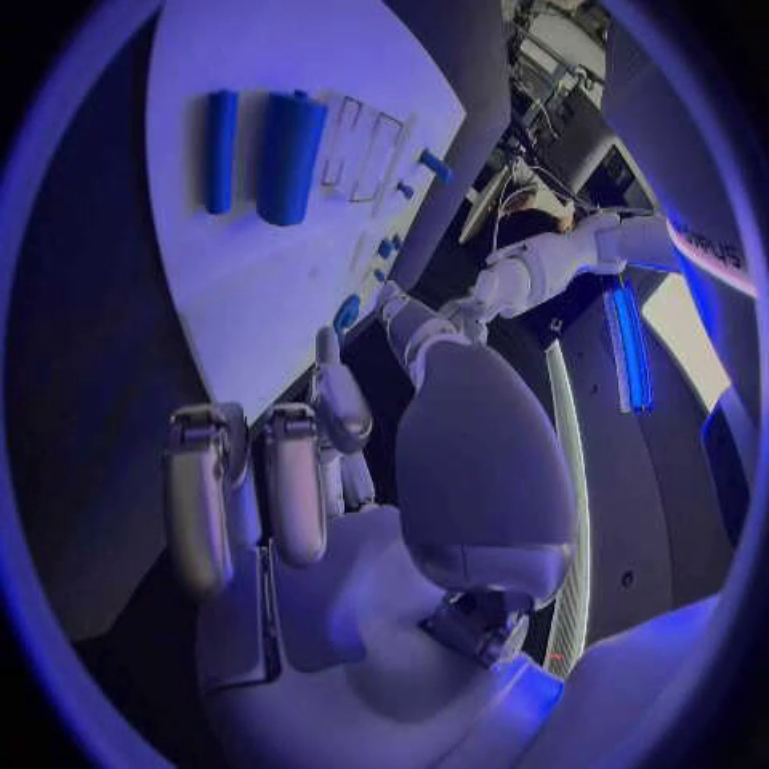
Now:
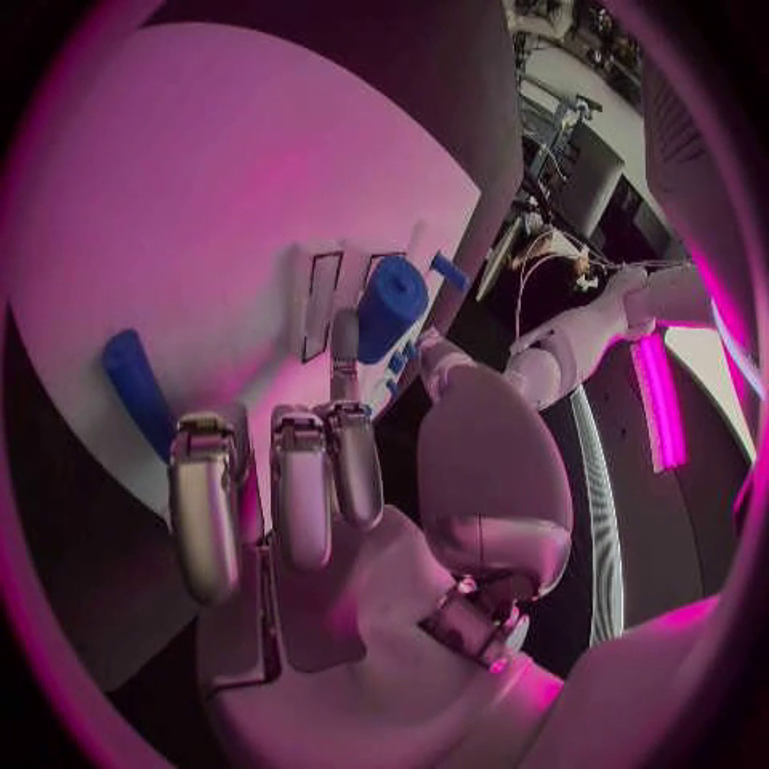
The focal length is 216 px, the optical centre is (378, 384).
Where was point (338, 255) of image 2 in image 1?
[358, 104]
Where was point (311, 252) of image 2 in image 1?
[343, 95]
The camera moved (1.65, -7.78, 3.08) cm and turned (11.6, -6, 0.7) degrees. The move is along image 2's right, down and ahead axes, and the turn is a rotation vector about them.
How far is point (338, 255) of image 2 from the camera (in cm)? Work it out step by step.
Same point in image 1: (358, 104)
Lens distortion: too large to triangulate
Estimated depth ≈ 9.5 cm
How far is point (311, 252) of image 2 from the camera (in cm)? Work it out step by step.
Same point in image 1: (343, 95)
Lens distortion: too large to triangulate
Estimated depth ≈ 8.5 cm
